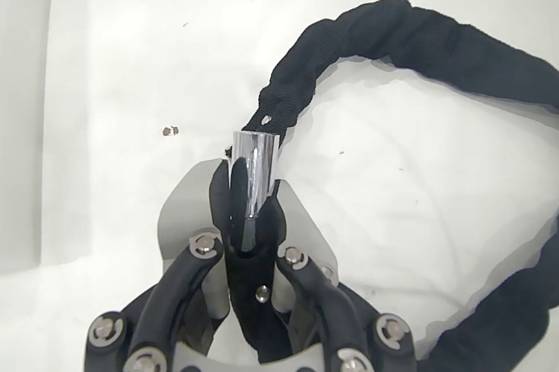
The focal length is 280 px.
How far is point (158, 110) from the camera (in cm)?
16.4
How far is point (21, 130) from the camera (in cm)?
15.5
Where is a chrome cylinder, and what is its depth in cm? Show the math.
Pixel: (253, 150)
Opposite edges: (244, 251), (257, 132)
Size in the image = √((257 - 244)² + (251 - 132)²) = 120 px
True size ≈ 4.8 cm
Distance from the camera = focal length · true size / size in the image = 280 · 4.8 / 120 = 11.2 cm
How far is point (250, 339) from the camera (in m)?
0.112
